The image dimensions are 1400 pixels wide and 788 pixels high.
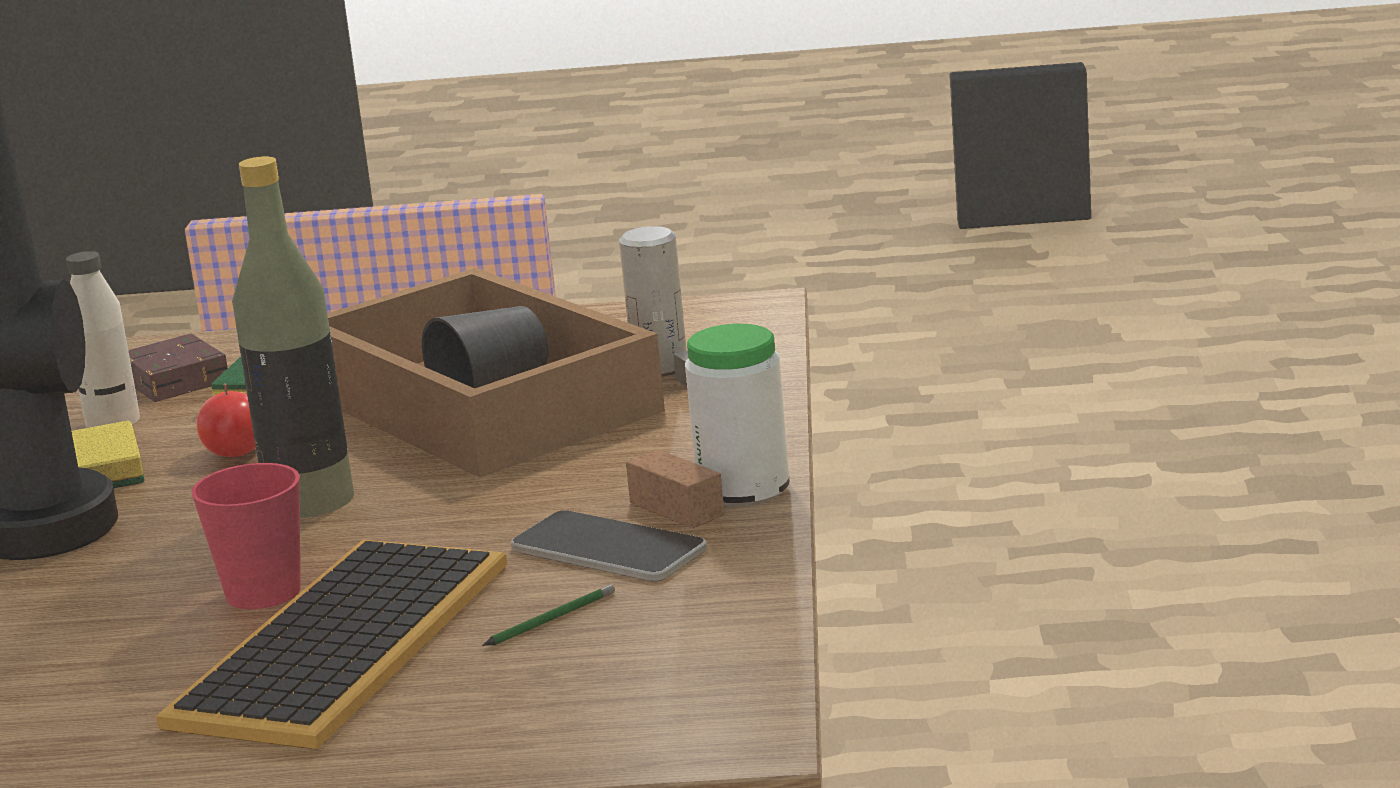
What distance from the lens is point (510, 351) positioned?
90.44 inches

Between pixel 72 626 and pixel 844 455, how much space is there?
2.242m

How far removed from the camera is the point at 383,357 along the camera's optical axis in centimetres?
225.7

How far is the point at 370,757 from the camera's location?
5.644 feet

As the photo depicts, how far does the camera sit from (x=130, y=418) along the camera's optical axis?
2365 mm

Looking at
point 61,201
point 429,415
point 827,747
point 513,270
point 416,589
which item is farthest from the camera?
point 61,201

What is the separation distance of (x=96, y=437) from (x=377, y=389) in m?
0.256

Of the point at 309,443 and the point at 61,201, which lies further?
the point at 61,201

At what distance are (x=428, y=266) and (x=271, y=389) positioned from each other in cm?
198.1

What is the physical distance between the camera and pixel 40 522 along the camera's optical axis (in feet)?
6.818

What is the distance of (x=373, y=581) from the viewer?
6.393 ft

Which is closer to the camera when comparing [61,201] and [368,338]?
[368,338]

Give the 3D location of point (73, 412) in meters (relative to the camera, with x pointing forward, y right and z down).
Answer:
(2.413, -0.601, 0.018)

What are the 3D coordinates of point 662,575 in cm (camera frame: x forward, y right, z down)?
(194.2, -2.9, 14.0)

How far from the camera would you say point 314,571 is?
2018mm

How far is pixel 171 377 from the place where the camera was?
242.2 cm

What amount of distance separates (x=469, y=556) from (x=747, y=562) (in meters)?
0.219

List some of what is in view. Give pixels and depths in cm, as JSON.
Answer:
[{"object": "bottle", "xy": [288, 351], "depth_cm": 207.0}, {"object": "jar", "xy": [738, 411], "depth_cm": 202.7}]
